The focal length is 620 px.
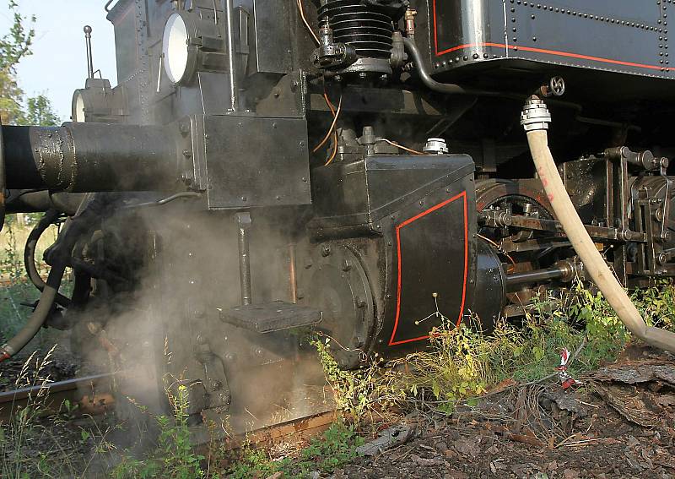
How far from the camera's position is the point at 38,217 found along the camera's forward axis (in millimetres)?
12836

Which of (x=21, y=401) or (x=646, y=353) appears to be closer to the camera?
(x=646, y=353)

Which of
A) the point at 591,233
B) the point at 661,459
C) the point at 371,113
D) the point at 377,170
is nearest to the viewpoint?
the point at 661,459

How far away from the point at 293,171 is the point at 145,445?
5.20 feet

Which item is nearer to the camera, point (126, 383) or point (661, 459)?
point (661, 459)

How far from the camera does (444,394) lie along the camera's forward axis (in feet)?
10.6

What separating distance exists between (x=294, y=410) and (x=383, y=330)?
2.40ft

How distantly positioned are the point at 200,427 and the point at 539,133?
2356 millimetres

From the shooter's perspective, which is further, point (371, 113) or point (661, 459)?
point (371, 113)

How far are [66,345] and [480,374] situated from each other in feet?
13.2

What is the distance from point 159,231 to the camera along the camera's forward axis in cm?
326

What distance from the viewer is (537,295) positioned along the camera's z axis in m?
3.82

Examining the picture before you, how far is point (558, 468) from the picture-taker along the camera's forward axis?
2289 mm

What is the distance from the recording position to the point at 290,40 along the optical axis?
3.02 m

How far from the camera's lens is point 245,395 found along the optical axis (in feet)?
10.8

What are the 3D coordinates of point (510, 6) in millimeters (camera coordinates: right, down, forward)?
(844, -1139, 3023)

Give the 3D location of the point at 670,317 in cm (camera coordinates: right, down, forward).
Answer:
(224, 52, 417)

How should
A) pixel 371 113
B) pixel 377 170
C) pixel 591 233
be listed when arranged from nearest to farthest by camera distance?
pixel 377 170
pixel 371 113
pixel 591 233

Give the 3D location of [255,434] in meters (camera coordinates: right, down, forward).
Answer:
(-0.40, 0.95, 3.01)

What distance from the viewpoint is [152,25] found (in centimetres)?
439

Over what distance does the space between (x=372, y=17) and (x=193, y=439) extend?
218cm

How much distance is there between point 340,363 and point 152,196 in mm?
1521

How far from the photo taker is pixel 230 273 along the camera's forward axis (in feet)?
10.6
